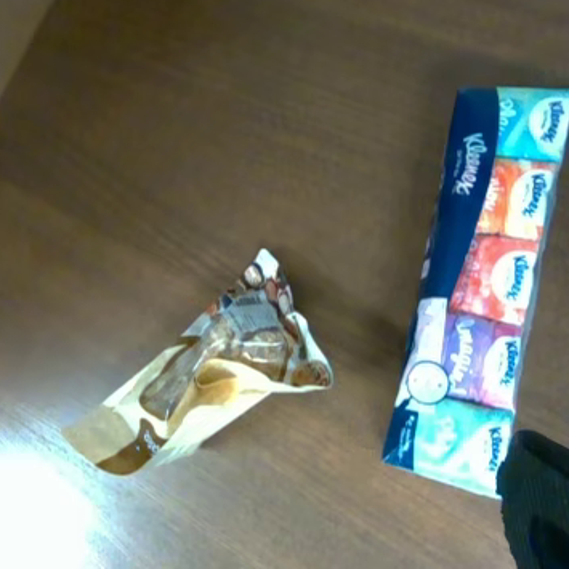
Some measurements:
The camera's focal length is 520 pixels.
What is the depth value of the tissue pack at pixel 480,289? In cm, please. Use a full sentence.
The camera sees the tissue pack at pixel 480,289 at a depth of 33.2 cm.
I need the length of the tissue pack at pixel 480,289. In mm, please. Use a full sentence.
Measured along its longest side, the tissue pack at pixel 480,289 is about 265 mm.
